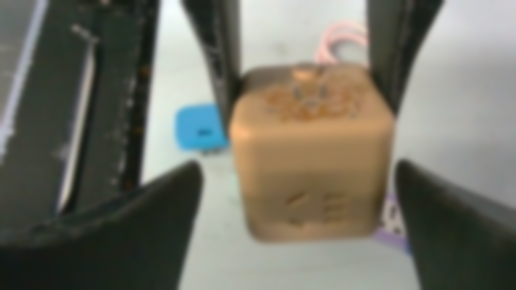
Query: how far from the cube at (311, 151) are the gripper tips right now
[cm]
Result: 4.4 centimetres
